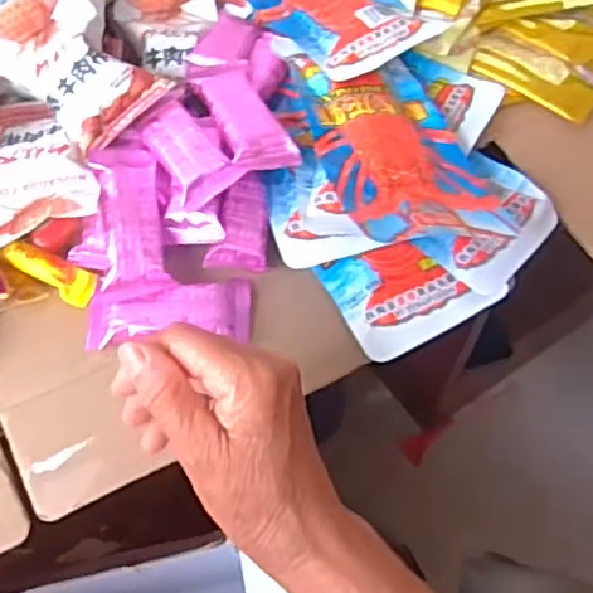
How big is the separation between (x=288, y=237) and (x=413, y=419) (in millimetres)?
533

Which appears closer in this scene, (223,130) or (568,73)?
(223,130)

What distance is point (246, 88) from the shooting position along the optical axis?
0.480 m

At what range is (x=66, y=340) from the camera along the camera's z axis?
444 millimetres

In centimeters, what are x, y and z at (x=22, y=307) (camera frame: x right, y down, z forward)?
(-17.1, 0.7, 45.1)

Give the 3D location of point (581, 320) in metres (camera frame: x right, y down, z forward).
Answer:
(0.359, 0.027, 0.990)

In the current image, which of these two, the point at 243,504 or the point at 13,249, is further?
the point at 13,249

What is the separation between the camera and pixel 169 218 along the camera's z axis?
1.499 feet

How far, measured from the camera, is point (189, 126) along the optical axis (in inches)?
18.10

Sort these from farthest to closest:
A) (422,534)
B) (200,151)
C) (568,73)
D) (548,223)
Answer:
(422,534) > (568,73) > (548,223) > (200,151)

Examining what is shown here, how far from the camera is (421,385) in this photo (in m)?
0.946

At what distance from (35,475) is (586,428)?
29.05 inches

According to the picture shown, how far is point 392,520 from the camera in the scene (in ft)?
2.956

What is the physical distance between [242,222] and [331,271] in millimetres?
64

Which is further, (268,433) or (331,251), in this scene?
(331,251)

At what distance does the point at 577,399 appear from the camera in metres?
0.970

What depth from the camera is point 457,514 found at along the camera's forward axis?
902 mm

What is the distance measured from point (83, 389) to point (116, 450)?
4.1 cm

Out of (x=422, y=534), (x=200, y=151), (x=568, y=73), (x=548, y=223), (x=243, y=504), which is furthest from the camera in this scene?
(x=422, y=534)

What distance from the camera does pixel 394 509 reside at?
2.970 ft

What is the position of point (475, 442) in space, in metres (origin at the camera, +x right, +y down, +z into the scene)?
(0.211, 0.172, 0.936)

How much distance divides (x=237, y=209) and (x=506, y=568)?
33.3 centimetres

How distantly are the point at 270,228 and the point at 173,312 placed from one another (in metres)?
0.082
